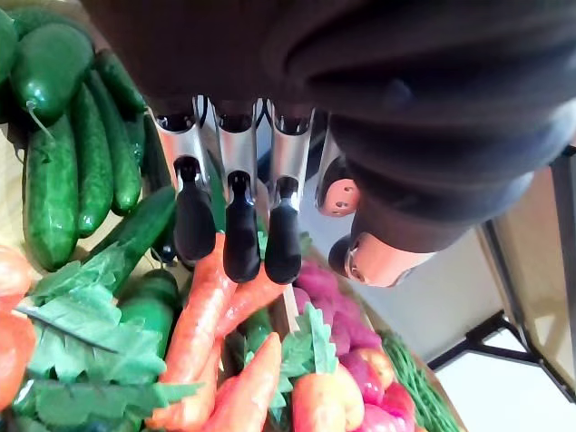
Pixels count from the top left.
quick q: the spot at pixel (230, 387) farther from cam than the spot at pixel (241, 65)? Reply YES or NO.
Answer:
YES.
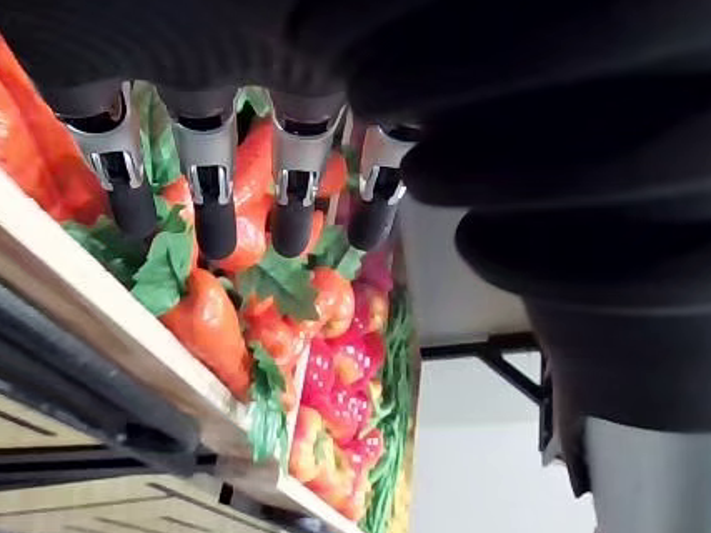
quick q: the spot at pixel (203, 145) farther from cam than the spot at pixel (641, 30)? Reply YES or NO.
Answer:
YES.
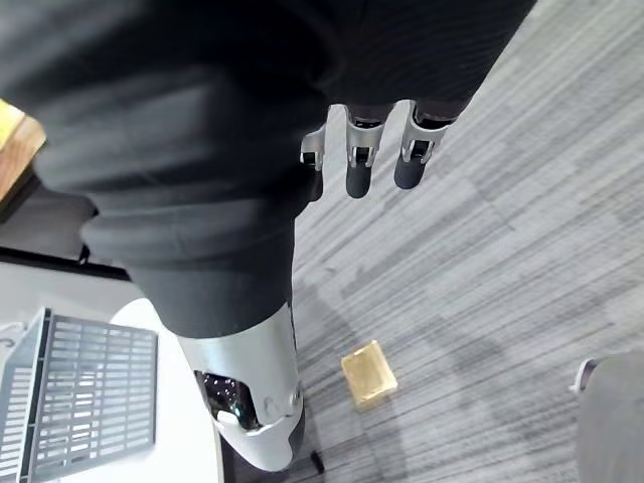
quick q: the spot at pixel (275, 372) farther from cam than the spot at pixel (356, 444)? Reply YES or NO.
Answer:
NO.
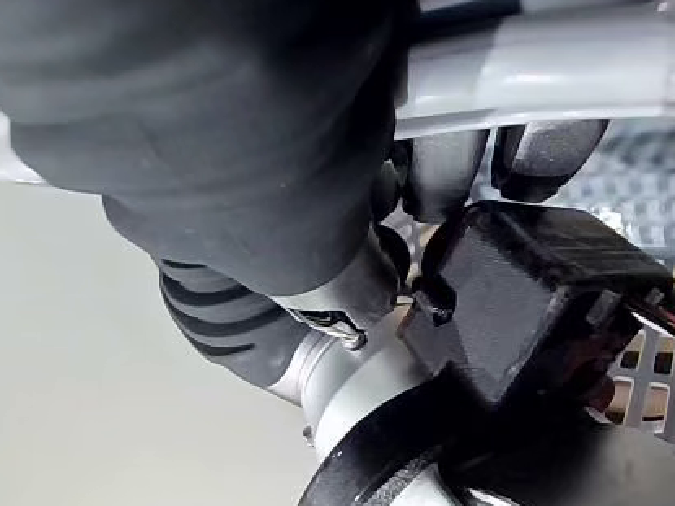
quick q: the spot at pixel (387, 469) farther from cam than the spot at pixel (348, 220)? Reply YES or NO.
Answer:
YES.
